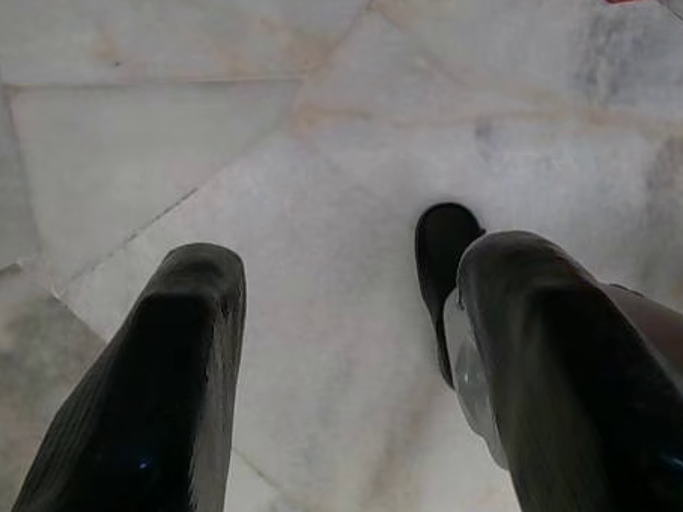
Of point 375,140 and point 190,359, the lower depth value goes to point 190,359.
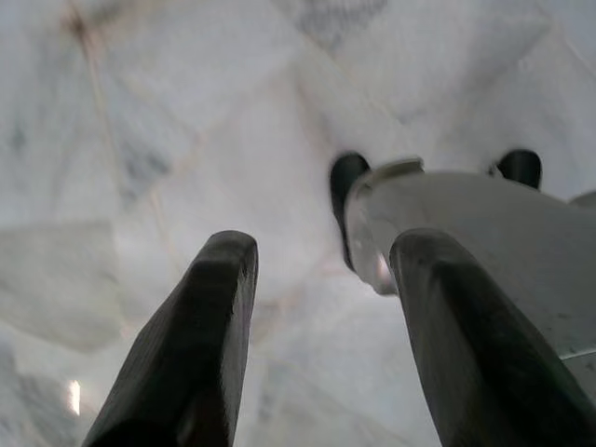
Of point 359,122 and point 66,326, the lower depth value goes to point 359,122.
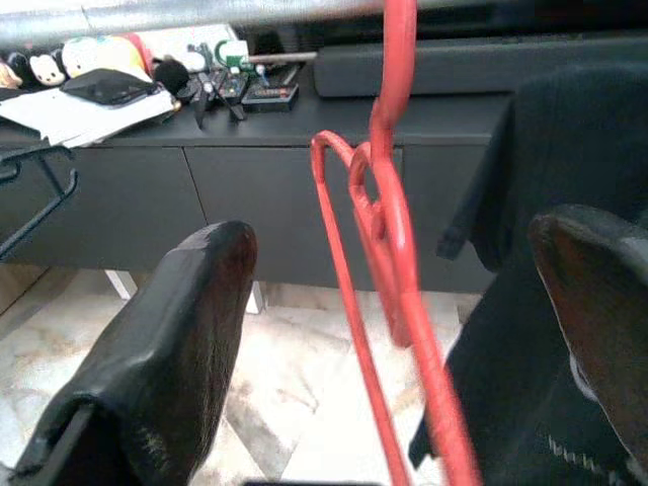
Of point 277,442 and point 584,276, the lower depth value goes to point 584,276.
